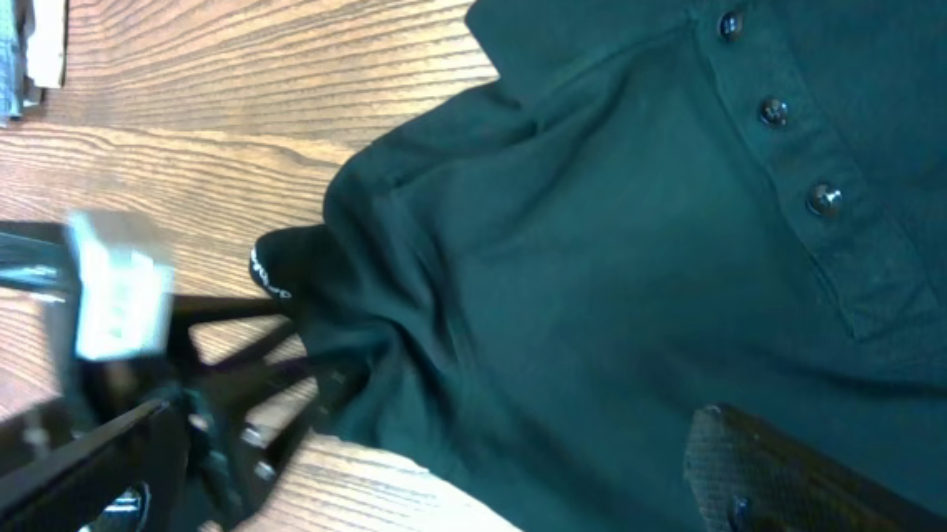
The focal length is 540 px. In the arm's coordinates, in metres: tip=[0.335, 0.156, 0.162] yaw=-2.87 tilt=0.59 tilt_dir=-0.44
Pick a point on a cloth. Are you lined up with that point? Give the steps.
Cloth: at (649, 240)
Going straight down, the gripper lands at: (608, 289)
Offset right in the picture: about 0.017 m
Offset up in the picture: about 0.023 m
Picture right, in the arm's axes = (cos(yaw), sin(yaw)) = (cos(-2.87), sin(-2.87)) = (-0.963, -0.268)
Picture up, in the arm's axes = (-sin(yaw), cos(yaw)) = (0.268, -0.963)
Move = offset right * picture right + offset up * picture up = 0.017 * (-0.963, -0.268) + 0.023 * (0.268, -0.963) = (-0.010, -0.027) m
New position = tip + move = (0.335, 0.156) + (-0.010, -0.027) = (0.325, 0.129) m
Distance to move = sqrt((-0.010)^2 + (-0.027)^2) = 0.029 m
Lined up (within 0.02 m)? 0.029 >= 0.02, so no
